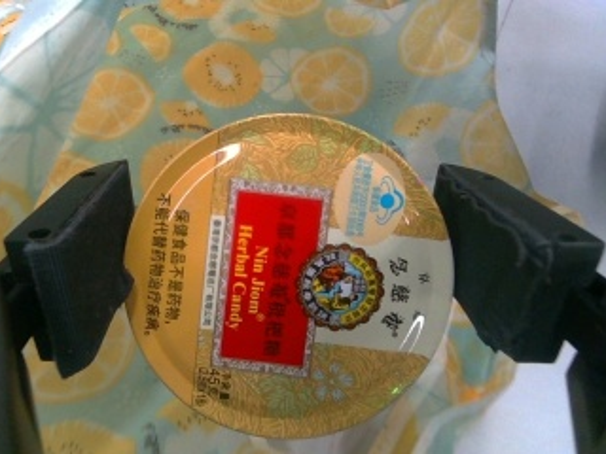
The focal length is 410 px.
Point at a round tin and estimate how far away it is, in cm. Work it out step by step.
Pixel: (288, 250)
Endpoints: (138, 282), (452, 269)
Size in pixels = √((452 - 138)² + (282 - 269)²) = 314 px
Real size ≈ 6.2 cm
Depth = focal length · real size / size in pixels = 410 · 6.2 / 314 = 8.1 cm
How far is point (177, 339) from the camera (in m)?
0.08
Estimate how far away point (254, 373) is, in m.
0.08
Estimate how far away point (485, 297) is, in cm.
8.0
